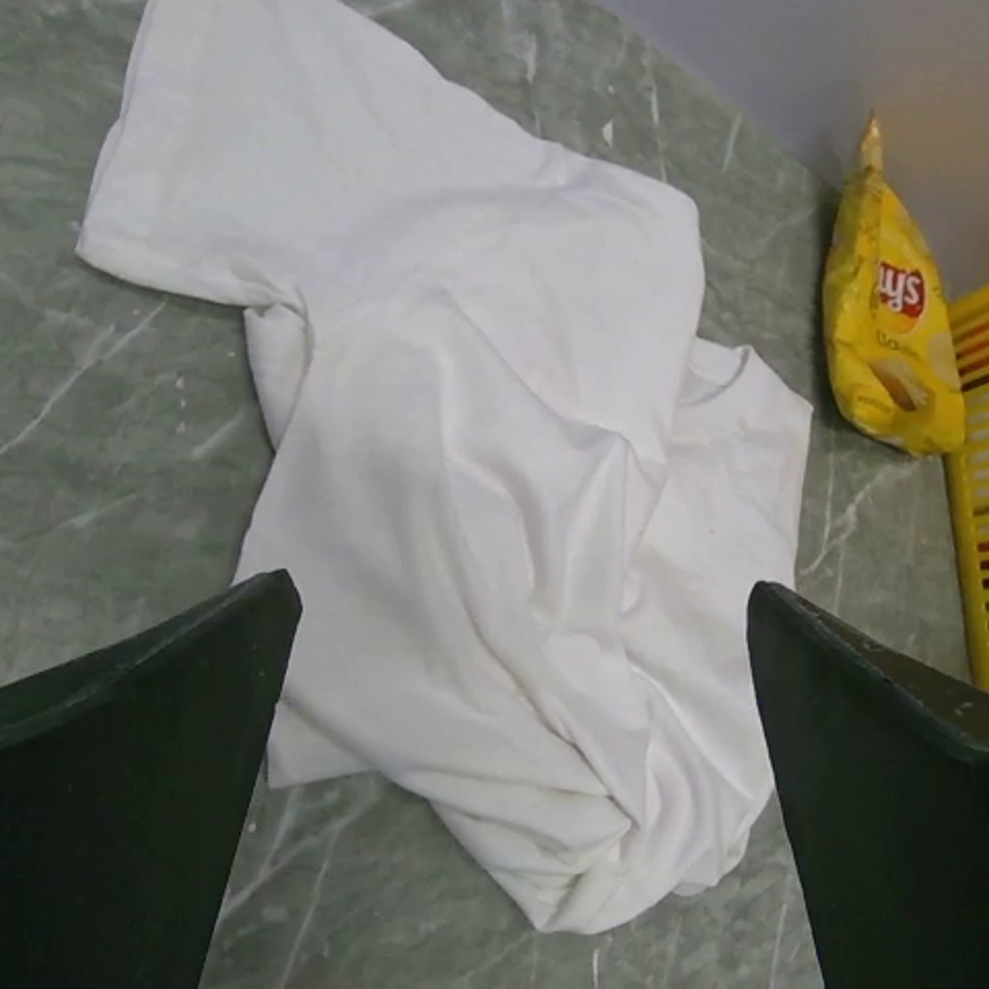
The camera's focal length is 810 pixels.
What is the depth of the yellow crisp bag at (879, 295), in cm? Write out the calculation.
Real size ≈ 19.9 cm
Endpoints: (857, 173), (907, 450)
Apparent size = √((907 − 857)² + (450 − 173)²) = 281 px
Distance from the camera = focal length × real size / apparent size = 810 × 19.9 / 281 = 57.4 cm
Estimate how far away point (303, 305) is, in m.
0.299
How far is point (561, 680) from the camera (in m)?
0.330
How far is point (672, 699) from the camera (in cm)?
36.9
